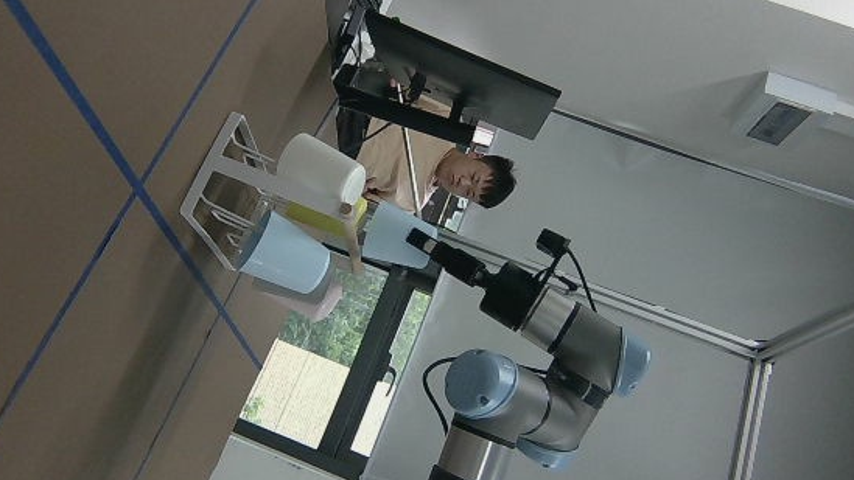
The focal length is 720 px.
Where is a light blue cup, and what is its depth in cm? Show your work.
Pixel: (282, 257)
Edge pixels: (248, 236), (323, 278)
Size in the image = √((323 - 248)² + (278 - 236)²) = 86 px
Physical size ≈ 9.3 cm
Depth = focal length × physical size / size in the image = 720 × 9.3 / 86 = 77.9 cm
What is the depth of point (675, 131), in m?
2.956
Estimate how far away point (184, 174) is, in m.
0.756
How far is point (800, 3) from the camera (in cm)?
222.0
